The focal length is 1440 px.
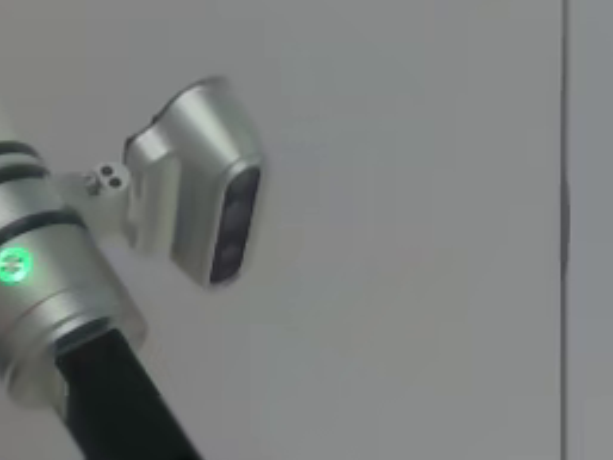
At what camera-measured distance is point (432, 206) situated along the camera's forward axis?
84.7cm

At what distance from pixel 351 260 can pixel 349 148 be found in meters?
0.07

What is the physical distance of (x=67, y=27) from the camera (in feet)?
2.65

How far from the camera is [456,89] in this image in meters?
0.84

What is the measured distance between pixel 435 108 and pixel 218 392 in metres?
0.21

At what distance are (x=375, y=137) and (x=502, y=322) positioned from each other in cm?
13.5

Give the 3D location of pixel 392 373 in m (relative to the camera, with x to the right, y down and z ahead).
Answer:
(0.051, 0.085, 0.853)

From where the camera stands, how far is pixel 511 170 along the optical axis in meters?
0.85

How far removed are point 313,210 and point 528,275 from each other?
0.14 m

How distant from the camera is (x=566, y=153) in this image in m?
0.86

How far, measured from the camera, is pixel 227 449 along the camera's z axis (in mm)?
844

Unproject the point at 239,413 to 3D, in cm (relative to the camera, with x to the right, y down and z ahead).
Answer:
(-3.9, 10.8, 84.3)

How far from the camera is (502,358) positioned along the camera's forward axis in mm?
862

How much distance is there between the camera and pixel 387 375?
2.798 feet

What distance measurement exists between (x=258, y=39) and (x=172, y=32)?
0.05 m

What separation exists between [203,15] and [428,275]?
19.7 cm

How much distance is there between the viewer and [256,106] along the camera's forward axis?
2.718ft

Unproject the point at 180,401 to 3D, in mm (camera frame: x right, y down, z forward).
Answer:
(-74, 100, 838)
